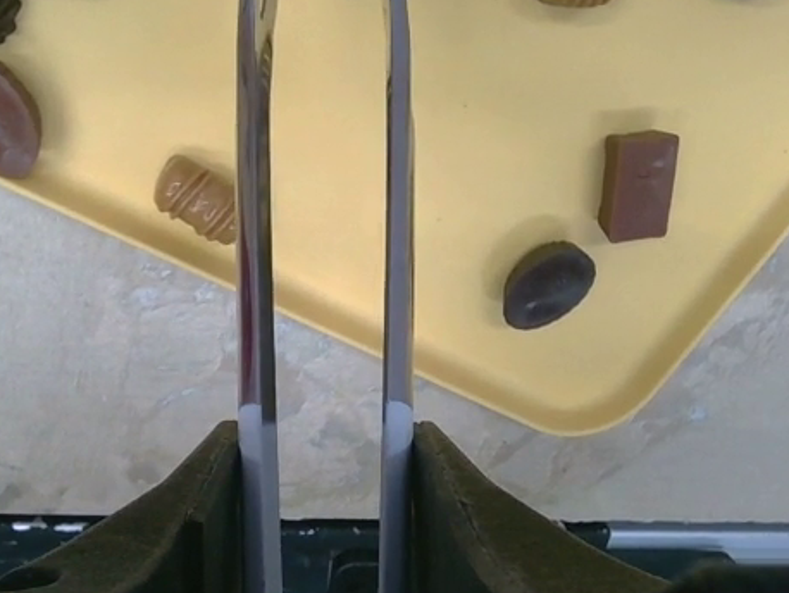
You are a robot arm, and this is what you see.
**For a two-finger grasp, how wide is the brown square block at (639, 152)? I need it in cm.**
2.4 cm

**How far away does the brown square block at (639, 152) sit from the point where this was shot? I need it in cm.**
24.7 cm

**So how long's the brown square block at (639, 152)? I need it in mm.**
36 mm

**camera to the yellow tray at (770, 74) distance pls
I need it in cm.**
25.5 cm

